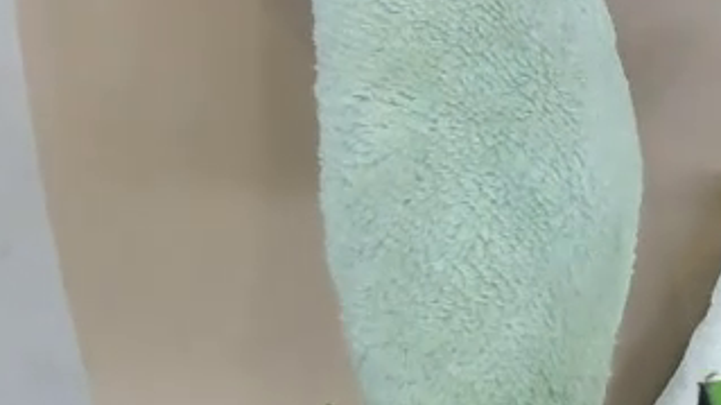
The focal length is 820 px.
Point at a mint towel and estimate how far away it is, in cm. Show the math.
Position in the image: (475, 114)
Endpoints: (321, 198), (638, 148)
Apparent size = √((638 − 321)² + (198 − 148)²) = 321 px
Physical size ≈ 5.9 cm
Depth = focal length × physical size ÷ apparent size = 820 × 5.9 ÷ 321 = 15.1 cm
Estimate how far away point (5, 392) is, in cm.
134.2
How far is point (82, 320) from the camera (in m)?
0.33
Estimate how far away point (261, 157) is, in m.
0.29
